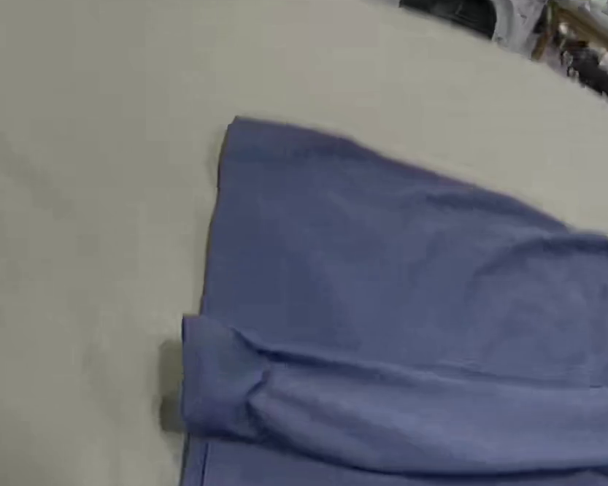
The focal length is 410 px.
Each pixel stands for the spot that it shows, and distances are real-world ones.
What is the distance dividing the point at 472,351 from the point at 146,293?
18.5cm

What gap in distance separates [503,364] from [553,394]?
0.043 metres

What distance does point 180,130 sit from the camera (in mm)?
273

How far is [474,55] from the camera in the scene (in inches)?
26.25

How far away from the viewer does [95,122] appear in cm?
25.6

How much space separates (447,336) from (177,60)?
1.017 ft

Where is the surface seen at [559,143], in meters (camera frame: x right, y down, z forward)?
(0.359, -0.154, 0.519)

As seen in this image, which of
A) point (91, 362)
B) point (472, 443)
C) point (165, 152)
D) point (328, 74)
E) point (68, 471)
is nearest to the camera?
point (68, 471)

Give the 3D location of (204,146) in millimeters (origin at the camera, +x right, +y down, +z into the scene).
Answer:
(-64, -66, 269)

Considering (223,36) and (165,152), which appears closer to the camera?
(165,152)

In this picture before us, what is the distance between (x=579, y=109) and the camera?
28.47 inches

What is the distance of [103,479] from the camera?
0.417ft

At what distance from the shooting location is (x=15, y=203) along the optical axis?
194 millimetres

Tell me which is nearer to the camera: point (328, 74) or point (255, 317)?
point (255, 317)

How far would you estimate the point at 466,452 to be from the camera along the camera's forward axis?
189 millimetres

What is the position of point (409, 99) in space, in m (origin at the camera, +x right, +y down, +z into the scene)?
(0.111, -0.152, 0.421)

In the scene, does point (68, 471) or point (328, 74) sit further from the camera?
point (328, 74)

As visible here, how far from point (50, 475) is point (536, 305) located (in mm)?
311

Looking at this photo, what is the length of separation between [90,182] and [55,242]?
0.048 metres

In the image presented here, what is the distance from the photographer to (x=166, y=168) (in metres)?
0.245

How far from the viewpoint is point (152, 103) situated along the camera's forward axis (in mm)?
287

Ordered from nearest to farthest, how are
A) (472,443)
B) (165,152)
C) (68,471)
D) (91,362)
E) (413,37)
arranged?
(68,471), (91,362), (472,443), (165,152), (413,37)

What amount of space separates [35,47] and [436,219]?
1.224 ft
